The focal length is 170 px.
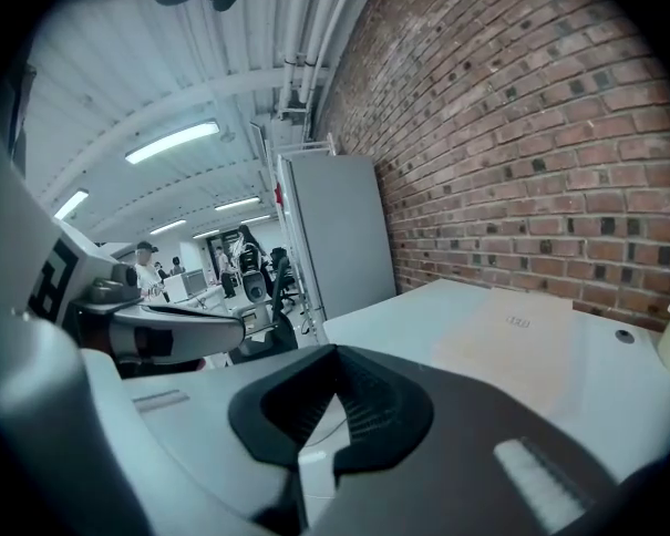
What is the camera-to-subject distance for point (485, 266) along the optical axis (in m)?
0.492

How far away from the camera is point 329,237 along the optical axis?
0.862 m

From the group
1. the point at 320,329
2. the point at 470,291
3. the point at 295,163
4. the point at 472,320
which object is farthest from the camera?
the point at 320,329

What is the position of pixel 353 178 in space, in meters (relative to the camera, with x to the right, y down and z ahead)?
(0.105, -0.502, 0.862)

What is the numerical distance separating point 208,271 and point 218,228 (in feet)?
3.493

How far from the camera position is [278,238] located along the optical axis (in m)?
3.592

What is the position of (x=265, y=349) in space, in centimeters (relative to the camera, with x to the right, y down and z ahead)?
(-44.2, 51.8, 95.6)

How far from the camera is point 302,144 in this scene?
125.3cm

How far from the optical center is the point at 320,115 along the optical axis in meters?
1.547

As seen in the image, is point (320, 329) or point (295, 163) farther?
point (320, 329)

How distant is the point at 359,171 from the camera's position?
867mm

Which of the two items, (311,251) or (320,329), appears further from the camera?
(320,329)

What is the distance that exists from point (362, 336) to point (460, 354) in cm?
28.1

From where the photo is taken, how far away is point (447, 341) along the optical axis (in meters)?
0.281

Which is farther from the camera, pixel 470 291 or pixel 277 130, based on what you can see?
pixel 277 130

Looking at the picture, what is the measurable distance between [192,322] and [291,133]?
257.1 cm

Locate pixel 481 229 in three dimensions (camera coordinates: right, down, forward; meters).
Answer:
(0.530, -0.136, 0.477)

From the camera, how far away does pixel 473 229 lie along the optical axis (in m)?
0.507

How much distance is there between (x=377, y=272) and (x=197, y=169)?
3654mm

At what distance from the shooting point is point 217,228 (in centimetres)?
335.9

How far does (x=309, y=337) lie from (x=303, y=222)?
1351mm

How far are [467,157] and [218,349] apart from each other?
798 millimetres

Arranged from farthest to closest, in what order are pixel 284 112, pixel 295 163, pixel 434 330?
pixel 284 112
pixel 295 163
pixel 434 330
